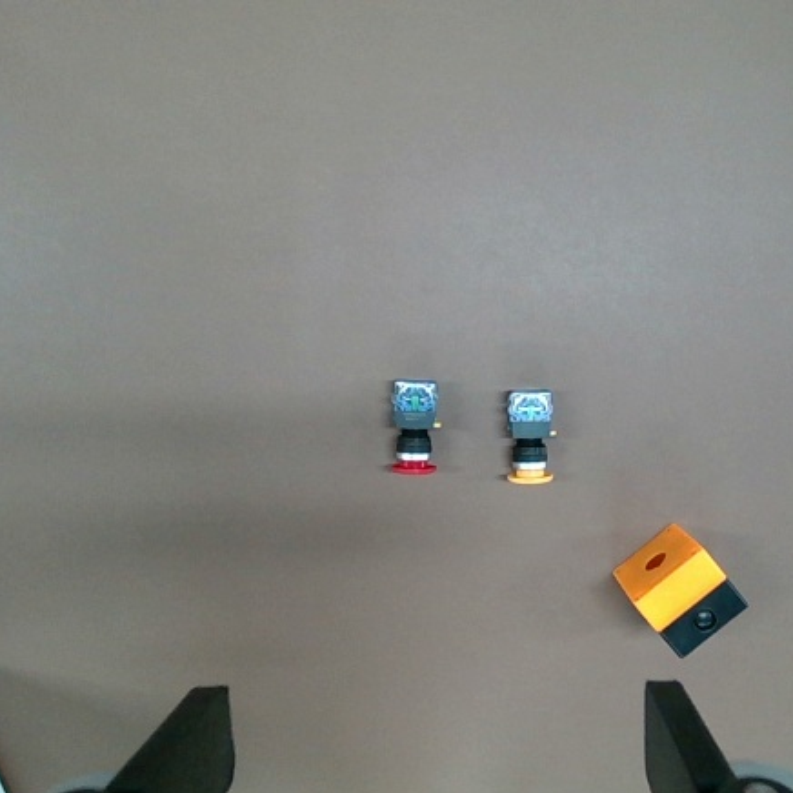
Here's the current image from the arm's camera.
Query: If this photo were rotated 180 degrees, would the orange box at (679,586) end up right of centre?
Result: no
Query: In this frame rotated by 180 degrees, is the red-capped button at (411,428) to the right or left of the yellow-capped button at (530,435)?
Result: right
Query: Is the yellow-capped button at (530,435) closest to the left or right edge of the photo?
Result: right
